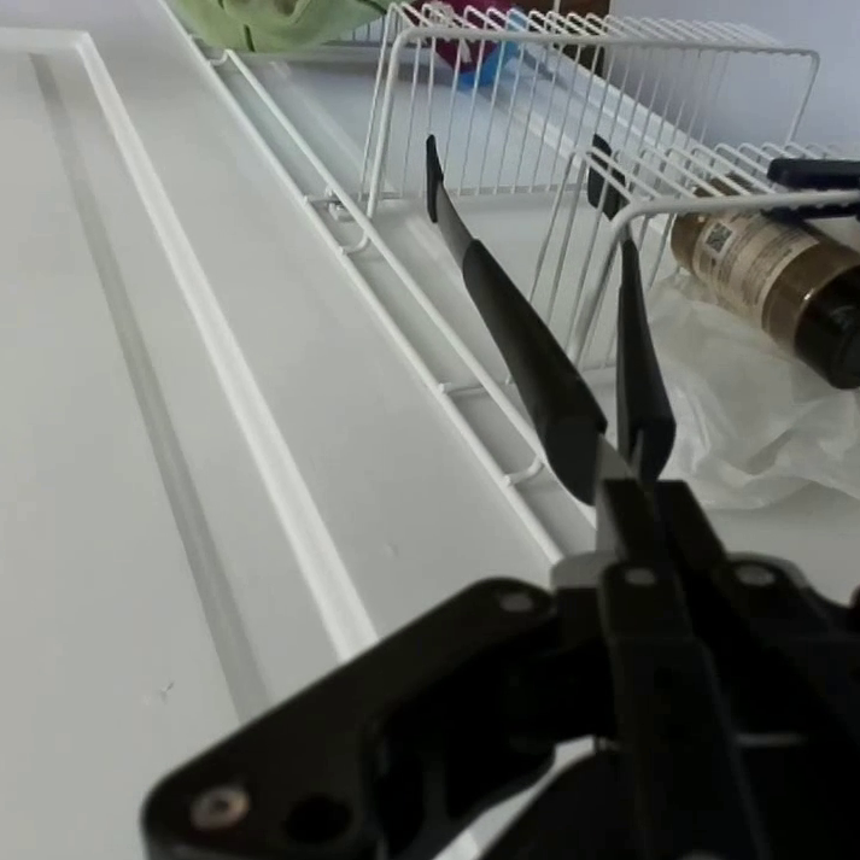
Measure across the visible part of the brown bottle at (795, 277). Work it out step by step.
True span ≈ 4.2 cm
Edge pixels: (761, 329), (824, 235)
Span in the image = √((824 - 761)² + (329 - 235)²) = 113 px
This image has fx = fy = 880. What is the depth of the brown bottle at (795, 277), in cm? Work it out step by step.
Distance from the camera = focal length · true span / span in the image = 880 · 4.2 / 113 = 32.7 cm
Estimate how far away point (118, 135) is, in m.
0.572
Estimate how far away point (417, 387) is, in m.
0.400
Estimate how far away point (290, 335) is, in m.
0.417
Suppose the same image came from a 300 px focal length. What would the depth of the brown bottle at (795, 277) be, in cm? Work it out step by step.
Distance from the camera = focal length · true span / span in the image = 300 · 4.2 / 113 = 11.2 cm
